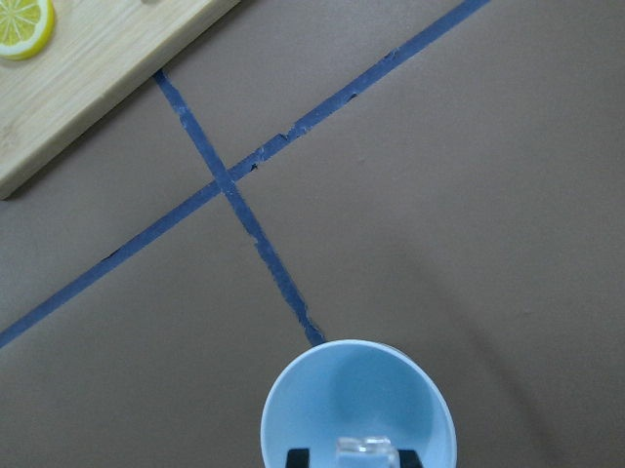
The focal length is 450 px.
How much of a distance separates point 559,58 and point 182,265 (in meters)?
0.26

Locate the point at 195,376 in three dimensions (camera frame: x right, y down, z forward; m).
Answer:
(-0.074, 0.091, 0.285)

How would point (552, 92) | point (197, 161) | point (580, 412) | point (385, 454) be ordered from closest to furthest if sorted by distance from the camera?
point (385, 454) < point (580, 412) < point (552, 92) < point (197, 161)

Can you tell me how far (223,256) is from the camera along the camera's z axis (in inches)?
11.39

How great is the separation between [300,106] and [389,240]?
0.336ft

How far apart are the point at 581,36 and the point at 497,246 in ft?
0.41

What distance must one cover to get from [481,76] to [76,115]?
0.876 feet

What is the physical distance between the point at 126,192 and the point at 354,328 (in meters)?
0.18

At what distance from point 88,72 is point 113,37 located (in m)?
0.03

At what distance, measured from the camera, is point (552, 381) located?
0.24 meters

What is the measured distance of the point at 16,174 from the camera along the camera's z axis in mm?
324

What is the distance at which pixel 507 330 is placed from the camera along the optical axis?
24.4cm

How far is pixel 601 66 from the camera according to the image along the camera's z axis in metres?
0.25

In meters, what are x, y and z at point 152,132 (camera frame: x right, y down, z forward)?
(-0.111, -0.070, 0.313)

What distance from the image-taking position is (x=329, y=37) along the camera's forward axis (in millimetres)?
288

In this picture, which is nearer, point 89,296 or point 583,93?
point 583,93

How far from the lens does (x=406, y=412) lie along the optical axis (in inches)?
9.59

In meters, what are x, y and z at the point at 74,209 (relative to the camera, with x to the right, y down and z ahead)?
(-0.170, -0.017, 0.322)

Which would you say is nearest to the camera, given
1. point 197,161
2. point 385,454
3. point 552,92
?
point 385,454

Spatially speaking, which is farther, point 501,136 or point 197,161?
point 197,161

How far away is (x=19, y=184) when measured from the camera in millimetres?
334

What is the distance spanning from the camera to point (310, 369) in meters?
0.21
